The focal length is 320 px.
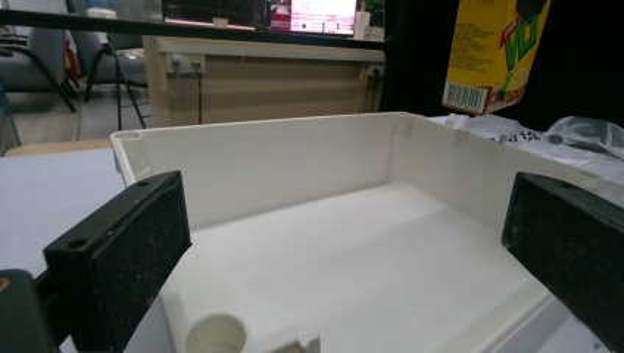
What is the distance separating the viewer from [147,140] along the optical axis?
224 mm

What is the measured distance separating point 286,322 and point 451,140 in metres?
0.24

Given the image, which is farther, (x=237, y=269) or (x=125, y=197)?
(x=237, y=269)

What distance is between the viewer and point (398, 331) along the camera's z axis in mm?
191

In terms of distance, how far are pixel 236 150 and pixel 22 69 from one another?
118.57 inches

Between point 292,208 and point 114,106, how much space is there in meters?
3.04

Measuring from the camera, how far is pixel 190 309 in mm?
195

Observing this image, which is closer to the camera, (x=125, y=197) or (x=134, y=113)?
(x=125, y=197)

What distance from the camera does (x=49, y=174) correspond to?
1.094 ft

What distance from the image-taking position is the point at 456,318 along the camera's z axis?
0.20 metres

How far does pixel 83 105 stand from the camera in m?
2.73

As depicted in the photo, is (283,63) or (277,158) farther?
(283,63)

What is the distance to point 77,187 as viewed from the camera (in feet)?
1.03

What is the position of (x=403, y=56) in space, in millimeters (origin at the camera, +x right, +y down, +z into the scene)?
(319, -419, 1109)

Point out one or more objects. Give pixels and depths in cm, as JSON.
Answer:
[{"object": "tray floor", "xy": [353, 258], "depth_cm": 24.9}]

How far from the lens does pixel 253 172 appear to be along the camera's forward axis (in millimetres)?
278

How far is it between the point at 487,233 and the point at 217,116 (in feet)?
4.79

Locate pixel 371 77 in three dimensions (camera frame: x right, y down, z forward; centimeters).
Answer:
(35.1, -58.9, 188.7)
